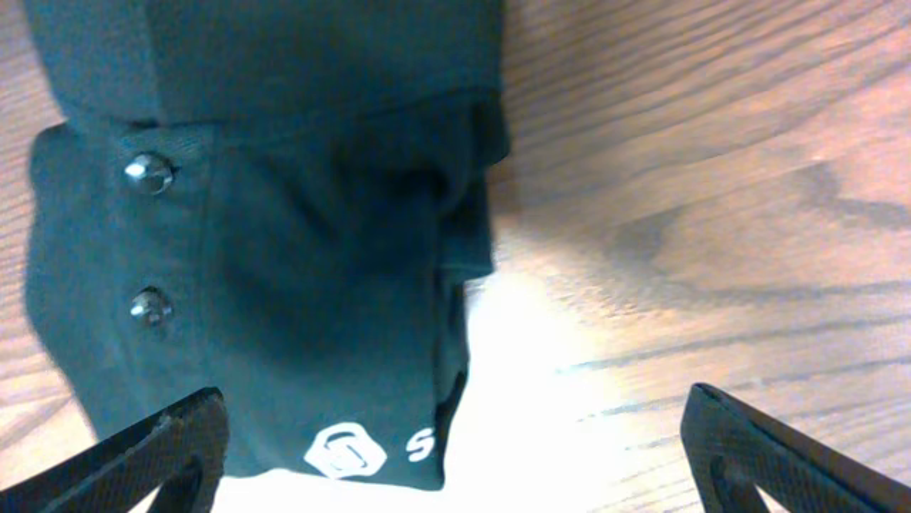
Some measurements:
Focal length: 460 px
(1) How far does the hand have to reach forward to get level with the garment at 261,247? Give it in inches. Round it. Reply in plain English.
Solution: The axial distance from the jaws to the garment at 261,247 is 2 inches.
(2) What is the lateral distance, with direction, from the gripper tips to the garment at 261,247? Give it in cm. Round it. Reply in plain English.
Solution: The side offset from the fingertips to the garment at 261,247 works out to 5 centimeters to the left.
